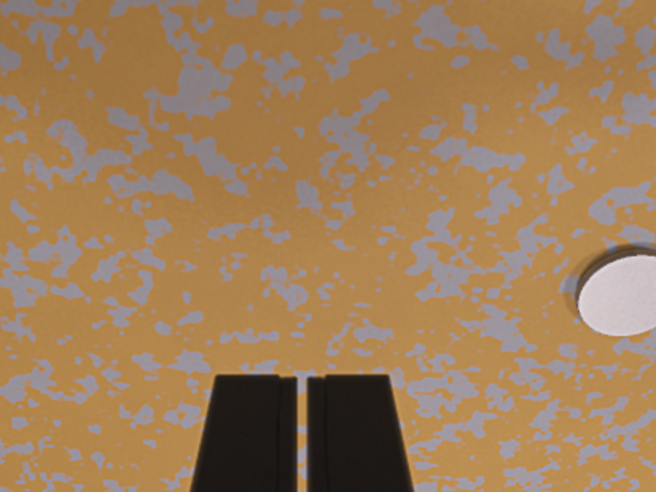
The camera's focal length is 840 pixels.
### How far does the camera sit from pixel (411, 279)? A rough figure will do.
164 millimetres

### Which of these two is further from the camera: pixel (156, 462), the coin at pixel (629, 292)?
pixel (156, 462)

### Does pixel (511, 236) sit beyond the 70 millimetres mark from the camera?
yes

